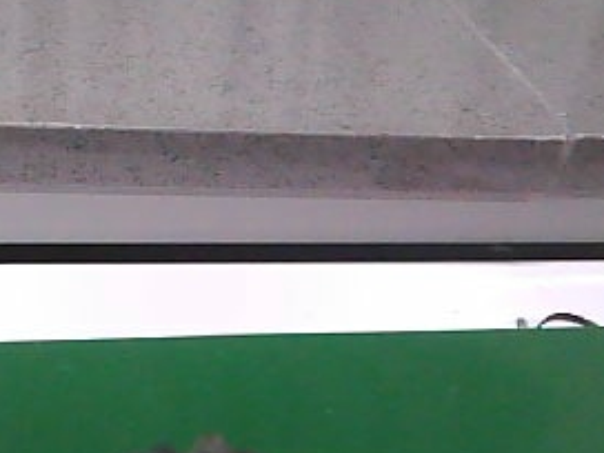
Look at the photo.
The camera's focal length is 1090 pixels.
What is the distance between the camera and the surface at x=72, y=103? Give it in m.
around 0.624 metres
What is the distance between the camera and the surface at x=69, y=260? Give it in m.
around 0.660 metres
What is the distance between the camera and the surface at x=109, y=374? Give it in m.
around 0.463 metres
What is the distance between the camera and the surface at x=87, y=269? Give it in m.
around 0.649 metres
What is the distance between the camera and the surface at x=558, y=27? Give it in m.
around 0.853 metres
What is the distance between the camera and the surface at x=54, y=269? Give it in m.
around 0.644 metres
